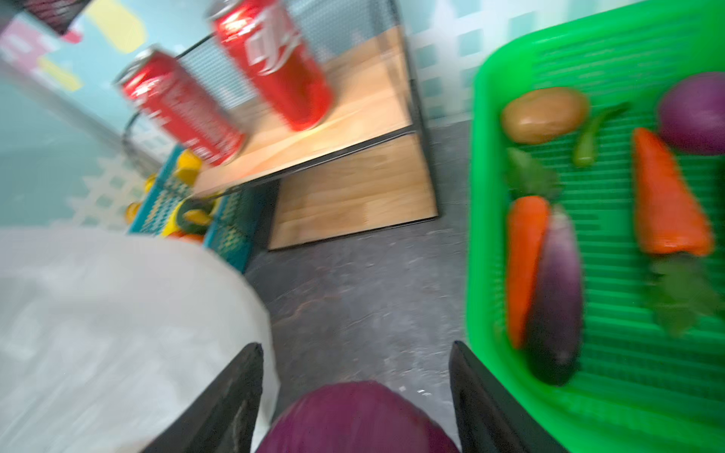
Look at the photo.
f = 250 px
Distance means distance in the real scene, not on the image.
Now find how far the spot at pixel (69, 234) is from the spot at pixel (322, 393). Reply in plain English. Roughly 21.7 centimeters in a straight line.
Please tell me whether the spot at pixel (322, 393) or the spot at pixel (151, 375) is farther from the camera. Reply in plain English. It would be the spot at pixel (151, 375).
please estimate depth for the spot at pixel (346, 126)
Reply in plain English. Close to 25.5 centimeters.
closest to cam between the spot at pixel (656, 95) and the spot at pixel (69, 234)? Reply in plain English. Pretty sure it's the spot at pixel (69, 234).
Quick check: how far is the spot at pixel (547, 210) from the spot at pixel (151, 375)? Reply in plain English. They're about 36.0 centimeters apart.
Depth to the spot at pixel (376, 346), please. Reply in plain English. I'd estimate 31.0 centimeters.
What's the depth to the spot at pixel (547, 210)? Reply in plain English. 26.6 centimeters from the camera.
